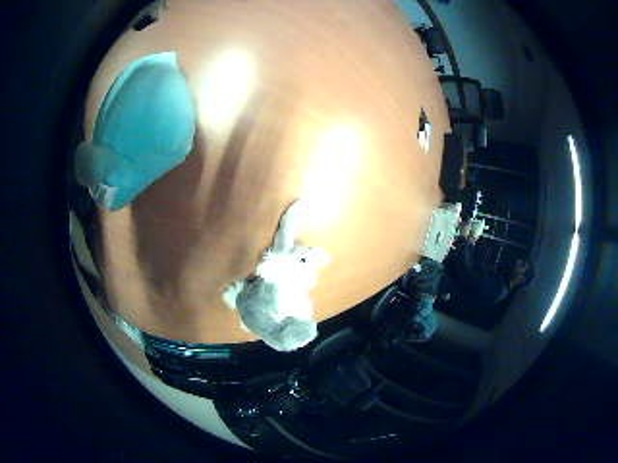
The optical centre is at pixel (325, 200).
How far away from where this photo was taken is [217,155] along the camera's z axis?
0.440ft

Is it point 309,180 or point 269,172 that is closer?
point 269,172

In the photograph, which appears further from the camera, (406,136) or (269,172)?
(406,136)

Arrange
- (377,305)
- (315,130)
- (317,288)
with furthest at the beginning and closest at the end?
(377,305), (317,288), (315,130)

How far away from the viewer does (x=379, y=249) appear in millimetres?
423

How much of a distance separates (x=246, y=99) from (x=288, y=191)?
13.3 centimetres

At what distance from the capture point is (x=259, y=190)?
0.17 meters

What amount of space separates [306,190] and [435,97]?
3.199 ft

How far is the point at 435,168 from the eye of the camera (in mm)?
719

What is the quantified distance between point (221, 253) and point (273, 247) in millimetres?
72

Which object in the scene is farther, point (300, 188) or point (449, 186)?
point (449, 186)

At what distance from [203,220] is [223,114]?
12.5cm

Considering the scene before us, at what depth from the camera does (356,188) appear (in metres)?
0.29

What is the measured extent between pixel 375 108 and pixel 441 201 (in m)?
1.26

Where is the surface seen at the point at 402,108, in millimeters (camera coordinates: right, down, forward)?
(230, -262, 353)

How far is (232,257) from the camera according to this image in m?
0.17

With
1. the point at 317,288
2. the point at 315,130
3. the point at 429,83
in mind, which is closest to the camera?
the point at 315,130

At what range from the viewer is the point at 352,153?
260mm

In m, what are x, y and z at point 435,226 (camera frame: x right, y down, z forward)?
(0.762, 0.206, 0.829)

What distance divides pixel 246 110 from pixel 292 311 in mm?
249

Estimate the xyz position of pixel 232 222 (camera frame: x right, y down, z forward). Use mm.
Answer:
(-116, 32, 160)

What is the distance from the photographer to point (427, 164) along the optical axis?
589 mm

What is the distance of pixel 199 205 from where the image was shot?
5.16 inches
